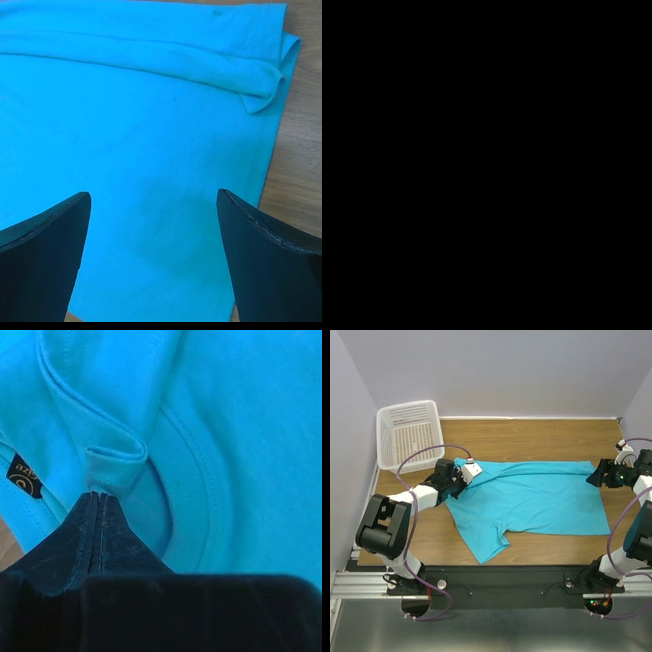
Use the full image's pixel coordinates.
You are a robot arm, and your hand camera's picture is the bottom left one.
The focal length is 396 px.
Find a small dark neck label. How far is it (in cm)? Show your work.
Pixel: (23, 475)
Edges: (10, 464), (42, 496)
Span in pixels = √((42 - 10)² + (496 - 464)²) = 45 px
True span ≈ 2.0 cm
Depth = focal length × true span / span in pixels = 396 × 2.0 / 45 = 17.6 cm
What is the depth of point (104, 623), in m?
0.03
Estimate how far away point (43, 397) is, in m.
0.15
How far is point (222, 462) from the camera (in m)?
0.15
